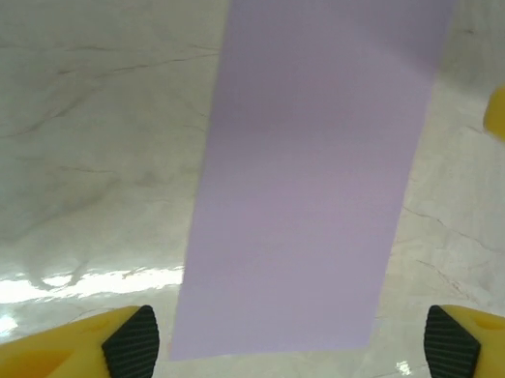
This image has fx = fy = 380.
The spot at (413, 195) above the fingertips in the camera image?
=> yes
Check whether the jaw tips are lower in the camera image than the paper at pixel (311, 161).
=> yes
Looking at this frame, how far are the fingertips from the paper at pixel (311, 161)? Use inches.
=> roughly 3.1 inches
